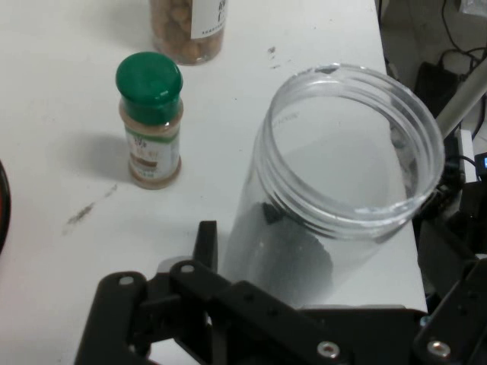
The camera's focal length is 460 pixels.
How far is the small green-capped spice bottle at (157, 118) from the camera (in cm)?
27.4
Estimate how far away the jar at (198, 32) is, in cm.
38.1
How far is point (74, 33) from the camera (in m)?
0.394
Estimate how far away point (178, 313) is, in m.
0.131
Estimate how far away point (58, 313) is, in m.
0.282
